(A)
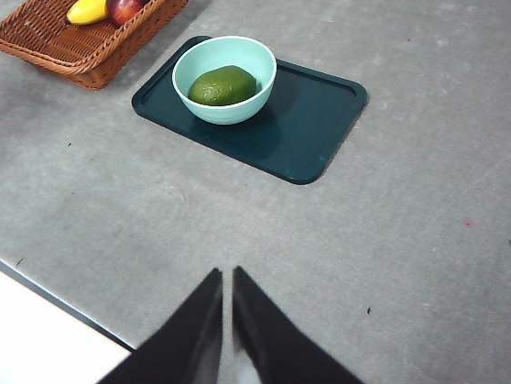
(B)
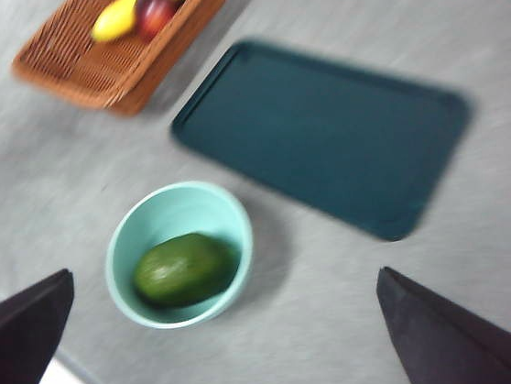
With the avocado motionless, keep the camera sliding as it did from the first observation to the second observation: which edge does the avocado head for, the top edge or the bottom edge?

the bottom edge

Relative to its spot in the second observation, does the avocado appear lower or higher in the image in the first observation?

higher

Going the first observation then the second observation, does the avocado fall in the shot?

yes

